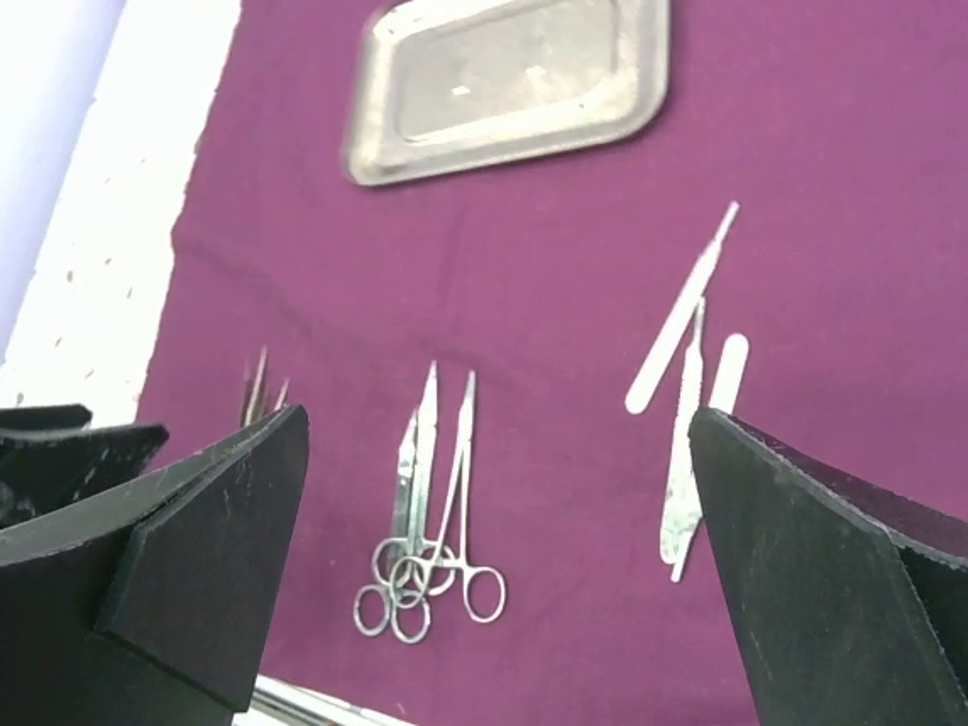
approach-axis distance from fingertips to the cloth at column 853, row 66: 0.250 m
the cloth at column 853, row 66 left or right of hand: Right
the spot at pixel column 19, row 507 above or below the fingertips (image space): Below
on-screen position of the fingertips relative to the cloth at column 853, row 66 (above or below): Below
